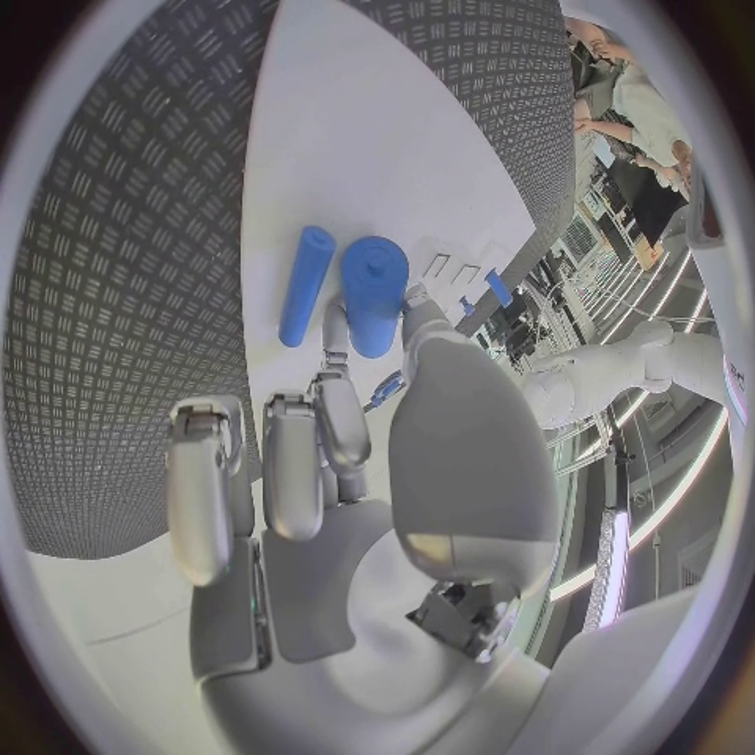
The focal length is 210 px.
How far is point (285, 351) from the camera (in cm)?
12.8
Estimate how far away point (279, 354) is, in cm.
12.7
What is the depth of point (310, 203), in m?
0.07
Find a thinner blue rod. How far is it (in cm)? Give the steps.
Pixel: (305, 283)
Edge pixels: (291, 347), (321, 228)
Span in pixels = sqrt((321 - 291)^2 + (347 - 228)^2) = 123 px
Real span: about 4.9 cm
Depth = focal length * real span / span in pixels = 210 * 4.9 / 123 = 8.4 cm
